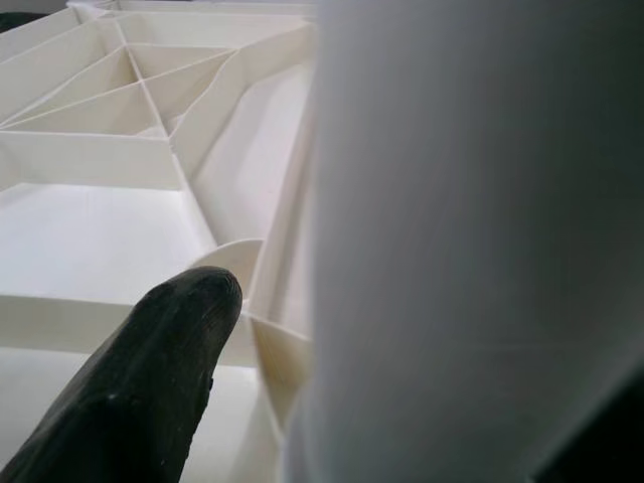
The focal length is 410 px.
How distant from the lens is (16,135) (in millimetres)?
218

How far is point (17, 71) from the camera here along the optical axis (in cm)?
29.3

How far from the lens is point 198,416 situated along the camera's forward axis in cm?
7.0

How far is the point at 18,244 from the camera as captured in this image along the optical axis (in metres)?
0.181

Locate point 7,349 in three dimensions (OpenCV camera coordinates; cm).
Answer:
(-11.5, 4.1, 14.8)

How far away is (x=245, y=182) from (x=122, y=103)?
0.124m

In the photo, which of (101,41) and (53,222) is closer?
(53,222)

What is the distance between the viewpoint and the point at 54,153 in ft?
0.719

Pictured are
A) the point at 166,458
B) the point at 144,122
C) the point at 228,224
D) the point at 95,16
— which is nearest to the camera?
the point at 166,458

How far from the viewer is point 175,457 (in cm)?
6.2

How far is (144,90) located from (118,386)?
0.272m

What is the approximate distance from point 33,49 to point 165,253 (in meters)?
0.260

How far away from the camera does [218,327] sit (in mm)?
83

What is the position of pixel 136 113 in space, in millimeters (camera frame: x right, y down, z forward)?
(-125, -83, 271)

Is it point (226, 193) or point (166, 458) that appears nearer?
point (166, 458)

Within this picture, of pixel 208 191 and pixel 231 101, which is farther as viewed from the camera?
pixel 231 101

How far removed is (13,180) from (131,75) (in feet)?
0.520

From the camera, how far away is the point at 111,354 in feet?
0.205

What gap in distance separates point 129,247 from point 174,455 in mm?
139

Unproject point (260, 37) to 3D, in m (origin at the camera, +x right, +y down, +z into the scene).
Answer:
(-0.058, -0.185, 0.375)

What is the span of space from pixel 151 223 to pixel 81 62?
0.221 m

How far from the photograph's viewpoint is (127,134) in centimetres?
26.2

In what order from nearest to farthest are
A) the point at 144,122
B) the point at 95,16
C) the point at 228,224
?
1. the point at 228,224
2. the point at 144,122
3. the point at 95,16
